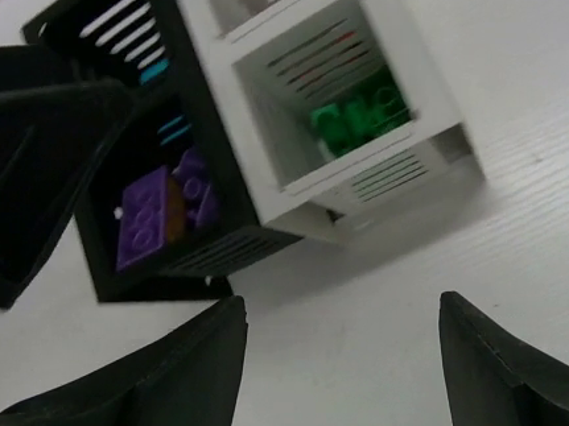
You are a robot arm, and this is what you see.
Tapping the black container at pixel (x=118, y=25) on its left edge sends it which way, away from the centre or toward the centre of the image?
toward the centre
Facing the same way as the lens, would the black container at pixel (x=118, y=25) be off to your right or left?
left
